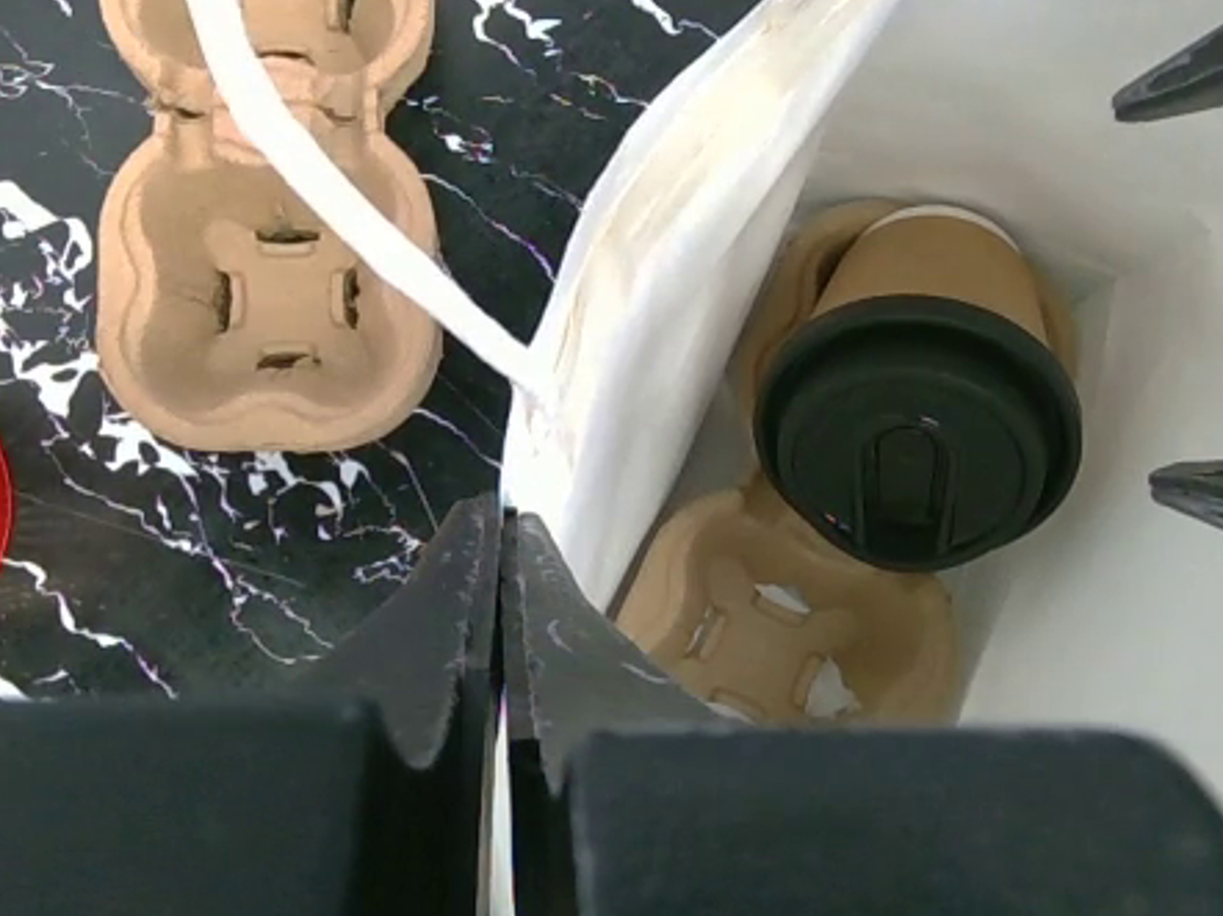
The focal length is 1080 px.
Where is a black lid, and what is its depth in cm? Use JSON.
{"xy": [920, 424], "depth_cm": 29.7}
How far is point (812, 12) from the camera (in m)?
0.165
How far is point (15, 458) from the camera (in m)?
0.396
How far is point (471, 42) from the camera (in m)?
0.419
